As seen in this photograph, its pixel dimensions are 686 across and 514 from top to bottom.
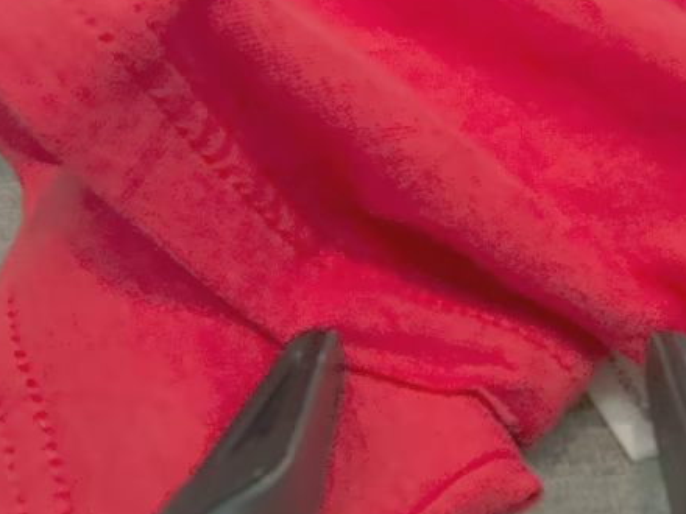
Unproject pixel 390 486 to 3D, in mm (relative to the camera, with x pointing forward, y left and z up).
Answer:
(97, -6, -30)

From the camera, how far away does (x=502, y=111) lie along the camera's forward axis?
0.119 meters

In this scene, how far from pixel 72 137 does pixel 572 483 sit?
82 mm

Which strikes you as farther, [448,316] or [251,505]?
[448,316]

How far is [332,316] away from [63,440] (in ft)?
0.127

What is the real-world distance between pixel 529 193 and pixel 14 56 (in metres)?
0.068

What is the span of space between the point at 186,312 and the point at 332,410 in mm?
29

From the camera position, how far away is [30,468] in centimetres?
10.4

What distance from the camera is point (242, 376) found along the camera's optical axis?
0.108 meters

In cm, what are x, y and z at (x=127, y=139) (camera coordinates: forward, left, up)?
(10.2, 2.6, 1.5)

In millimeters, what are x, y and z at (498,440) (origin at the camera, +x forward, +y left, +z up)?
(102, -22, -25)

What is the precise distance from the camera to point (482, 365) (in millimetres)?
108

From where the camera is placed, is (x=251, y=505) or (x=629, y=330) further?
(x=629, y=330)

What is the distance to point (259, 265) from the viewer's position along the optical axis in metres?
0.110

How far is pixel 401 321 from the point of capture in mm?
109

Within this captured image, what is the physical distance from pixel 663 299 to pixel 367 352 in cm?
4.4

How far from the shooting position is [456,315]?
110 millimetres

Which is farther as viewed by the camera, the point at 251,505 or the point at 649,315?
the point at 649,315

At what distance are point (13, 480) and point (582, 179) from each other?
0.090 meters

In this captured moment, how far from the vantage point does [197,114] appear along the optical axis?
0.104m

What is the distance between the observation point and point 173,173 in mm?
105
